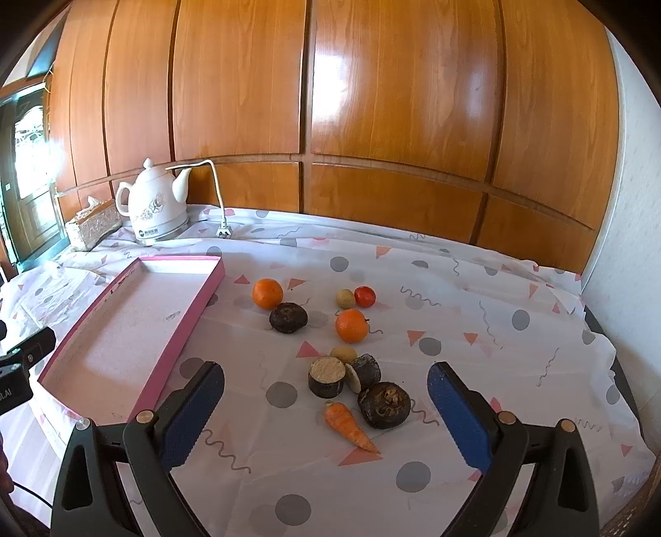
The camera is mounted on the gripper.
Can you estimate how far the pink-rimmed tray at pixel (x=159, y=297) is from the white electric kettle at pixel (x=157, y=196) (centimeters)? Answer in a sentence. The white electric kettle at pixel (x=157, y=196) and the pink-rimmed tray at pixel (x=159, y=297) are 26.9 cm apart.
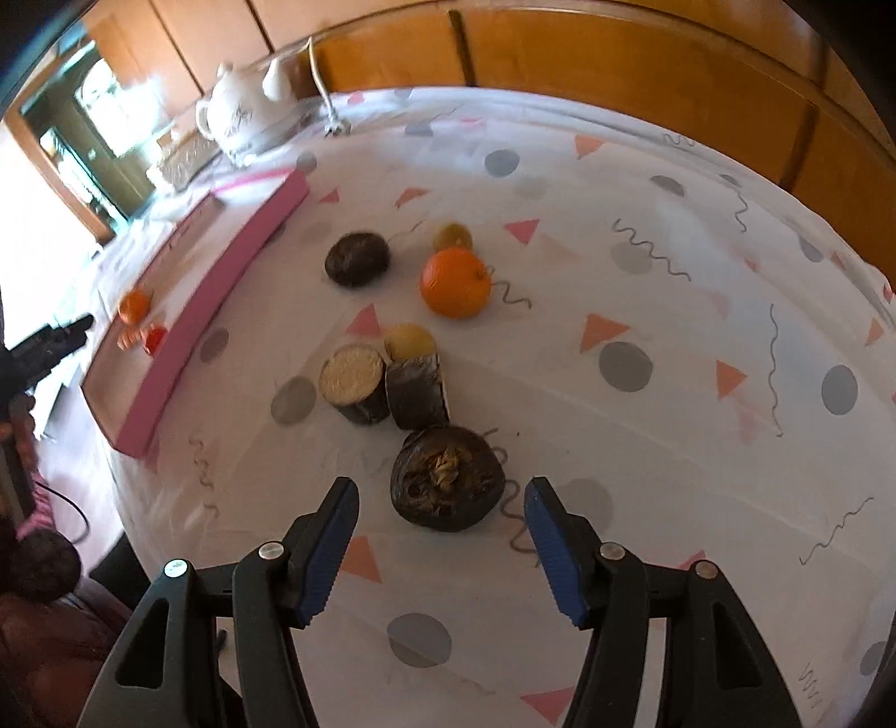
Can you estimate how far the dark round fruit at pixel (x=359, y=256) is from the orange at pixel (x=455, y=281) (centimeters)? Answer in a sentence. The orange at pixel (x=455, y=281) and the dark round fruit at pixel (x=359, y=256) are 7.4 cm apart.
